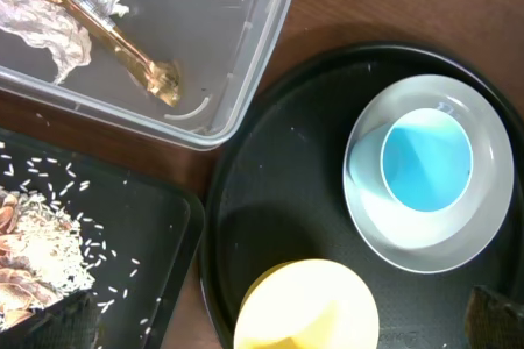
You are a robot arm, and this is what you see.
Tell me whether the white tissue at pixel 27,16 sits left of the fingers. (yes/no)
Yes.

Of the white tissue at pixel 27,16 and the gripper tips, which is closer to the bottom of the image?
The gripper tips.

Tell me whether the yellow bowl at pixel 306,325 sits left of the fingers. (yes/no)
No.

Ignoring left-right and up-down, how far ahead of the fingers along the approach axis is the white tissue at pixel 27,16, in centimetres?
22.3 centimetres.

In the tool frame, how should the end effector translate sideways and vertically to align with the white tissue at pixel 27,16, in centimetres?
Left by 18.8 centimetres, up by 5.6 centimetres.

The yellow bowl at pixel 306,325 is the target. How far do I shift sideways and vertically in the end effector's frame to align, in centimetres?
Right by 1.9 centimetres, down by 20.0 centimetres.

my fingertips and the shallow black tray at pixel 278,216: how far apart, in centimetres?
24.5 centimetres.

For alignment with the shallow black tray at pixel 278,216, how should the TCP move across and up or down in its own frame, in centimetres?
Left by 0.7 centimetres, down by 11.1 centimetres.

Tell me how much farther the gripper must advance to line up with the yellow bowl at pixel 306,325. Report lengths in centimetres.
17.7 centimetres.

